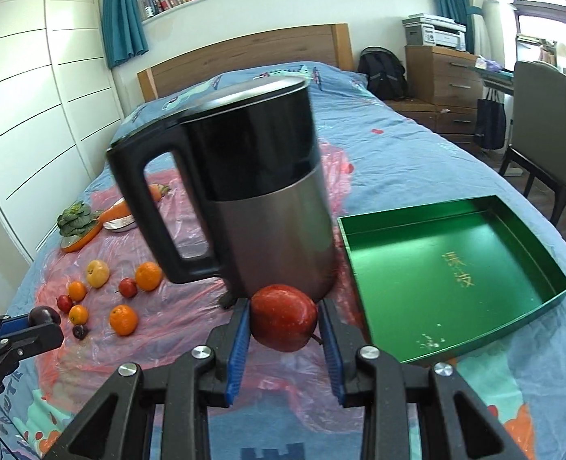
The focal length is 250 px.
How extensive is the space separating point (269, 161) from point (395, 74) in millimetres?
1731

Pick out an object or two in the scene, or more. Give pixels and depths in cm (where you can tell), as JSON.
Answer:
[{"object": "chair", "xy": [547, 146]}, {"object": "green tray", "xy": [434, 268], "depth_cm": 27.9}, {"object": "red apple", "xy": [284, 317], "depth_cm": 10.4}]

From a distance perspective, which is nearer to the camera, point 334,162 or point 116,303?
point 116,303

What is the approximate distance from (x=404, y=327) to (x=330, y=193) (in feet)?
0.869

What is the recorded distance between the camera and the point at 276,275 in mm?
253

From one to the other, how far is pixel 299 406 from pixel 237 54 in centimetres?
186.6

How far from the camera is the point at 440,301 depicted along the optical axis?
241mm

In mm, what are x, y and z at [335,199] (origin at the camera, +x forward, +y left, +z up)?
(421, -90, 53)

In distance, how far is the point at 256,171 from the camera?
18.6 cm

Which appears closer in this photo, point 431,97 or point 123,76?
point 431,97

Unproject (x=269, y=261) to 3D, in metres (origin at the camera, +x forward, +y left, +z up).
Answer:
(0.241, 0.013, -0.030)

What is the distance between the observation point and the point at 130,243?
17.57 inches

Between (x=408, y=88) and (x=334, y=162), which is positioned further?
(x=408, y=88)

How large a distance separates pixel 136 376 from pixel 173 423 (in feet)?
0.080

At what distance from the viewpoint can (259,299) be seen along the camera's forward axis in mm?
112

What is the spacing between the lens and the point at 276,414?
184mm

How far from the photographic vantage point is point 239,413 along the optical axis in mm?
189

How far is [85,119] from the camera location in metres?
1.153
